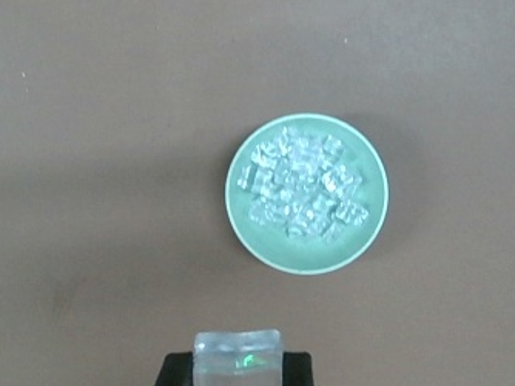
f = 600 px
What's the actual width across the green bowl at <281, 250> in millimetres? 135 mm
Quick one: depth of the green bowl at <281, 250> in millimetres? 523 mm
